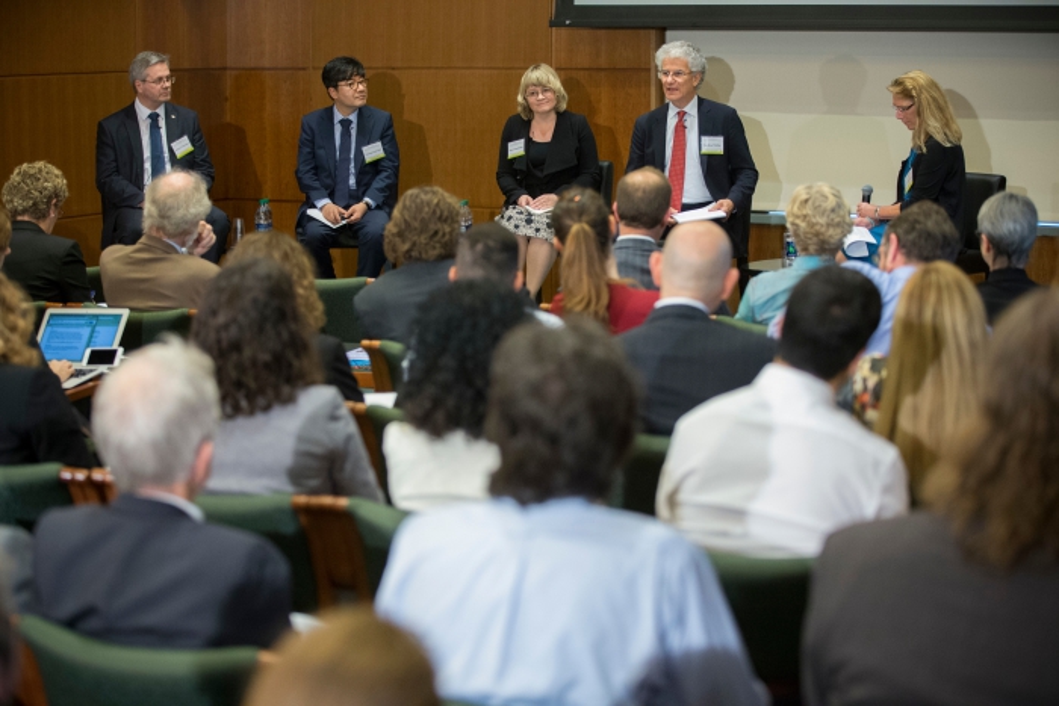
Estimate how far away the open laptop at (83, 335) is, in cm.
762.1
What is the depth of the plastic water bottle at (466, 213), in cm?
1401.6
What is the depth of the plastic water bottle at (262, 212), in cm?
1532.0
